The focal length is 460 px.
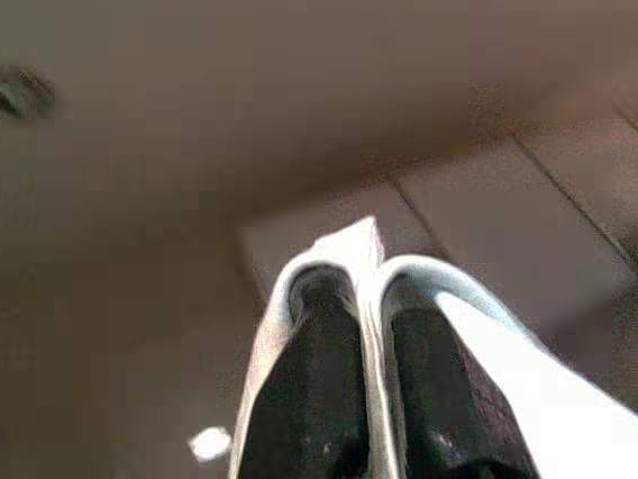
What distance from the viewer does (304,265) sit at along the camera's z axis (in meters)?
0.097

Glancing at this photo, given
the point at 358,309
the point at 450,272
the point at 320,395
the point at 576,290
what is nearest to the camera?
the point at 320,395

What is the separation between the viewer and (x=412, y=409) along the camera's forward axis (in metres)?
0.063

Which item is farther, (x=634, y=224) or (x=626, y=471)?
(x=634, y=224)

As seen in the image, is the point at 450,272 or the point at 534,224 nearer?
the point at 450,272

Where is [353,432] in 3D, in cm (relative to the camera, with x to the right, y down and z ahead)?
(0.4, 2.6, 6.0)

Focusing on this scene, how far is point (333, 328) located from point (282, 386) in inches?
0.52

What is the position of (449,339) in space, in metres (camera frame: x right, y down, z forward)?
(0.021, 0.016, 0.072)

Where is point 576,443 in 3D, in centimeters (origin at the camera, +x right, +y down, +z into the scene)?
(4.8, 3.8, 8.3)

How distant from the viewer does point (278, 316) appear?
0.332ft

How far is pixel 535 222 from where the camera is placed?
0.868 m

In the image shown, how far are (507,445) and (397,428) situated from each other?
0.015 meters

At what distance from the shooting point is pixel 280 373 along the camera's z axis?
0.221 ft

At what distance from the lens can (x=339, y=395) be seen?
6.3cm

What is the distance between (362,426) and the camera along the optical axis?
62 millimetres

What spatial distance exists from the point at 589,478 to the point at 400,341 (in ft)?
0.142

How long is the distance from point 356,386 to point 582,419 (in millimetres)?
53

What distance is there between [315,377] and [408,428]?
15mm

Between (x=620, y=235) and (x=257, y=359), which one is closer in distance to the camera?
(x=257, y=359)

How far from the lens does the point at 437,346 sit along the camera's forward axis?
0.070 metres

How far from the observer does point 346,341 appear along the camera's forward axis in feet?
0.235

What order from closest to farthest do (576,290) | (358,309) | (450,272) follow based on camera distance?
1. (358,309)
2. (450,272)
3. (576,290)
